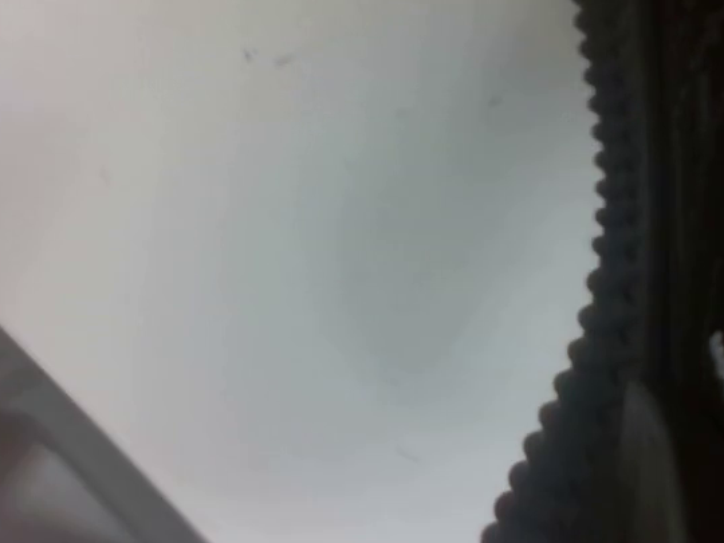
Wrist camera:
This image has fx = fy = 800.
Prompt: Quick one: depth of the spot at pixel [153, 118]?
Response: 26.7 cm.

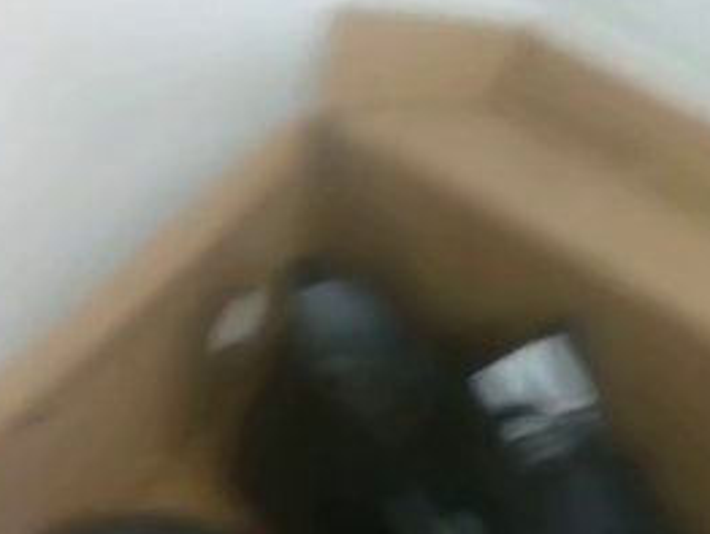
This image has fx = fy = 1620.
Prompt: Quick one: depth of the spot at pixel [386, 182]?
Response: 62.9 cm.

